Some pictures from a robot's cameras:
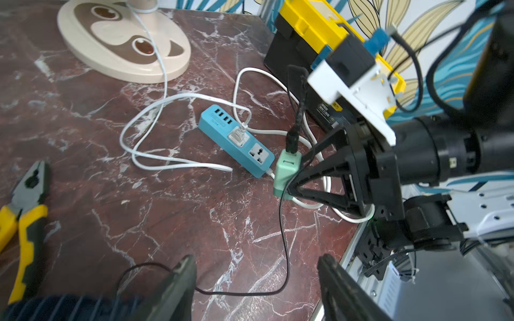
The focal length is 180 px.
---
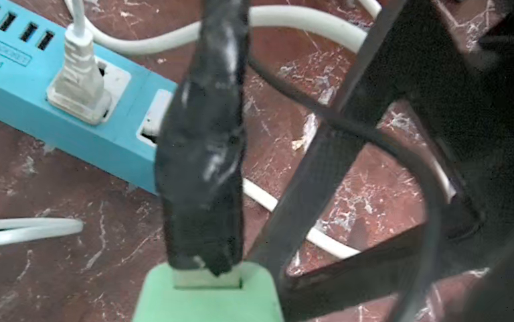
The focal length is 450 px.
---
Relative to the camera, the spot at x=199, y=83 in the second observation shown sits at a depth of 68 mm.
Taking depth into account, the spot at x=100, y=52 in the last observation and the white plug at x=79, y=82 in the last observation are 45 mm apart.
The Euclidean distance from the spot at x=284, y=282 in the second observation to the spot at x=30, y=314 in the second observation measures 149 mm.
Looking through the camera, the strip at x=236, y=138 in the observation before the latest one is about 338 mm away.
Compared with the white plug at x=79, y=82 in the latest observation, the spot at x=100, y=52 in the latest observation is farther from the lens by 40 mm.
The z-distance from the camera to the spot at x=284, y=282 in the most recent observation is 119 mm.
